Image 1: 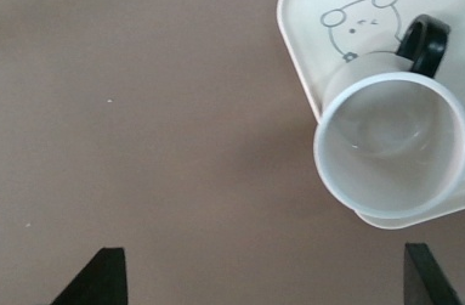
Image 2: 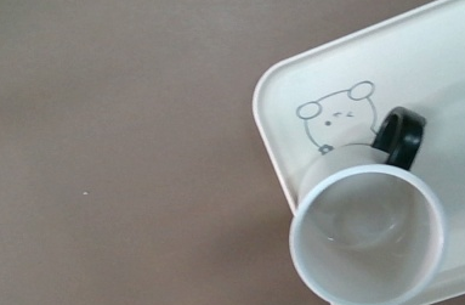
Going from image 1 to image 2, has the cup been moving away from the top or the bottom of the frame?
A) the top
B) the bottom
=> A
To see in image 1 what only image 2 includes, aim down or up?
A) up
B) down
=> A
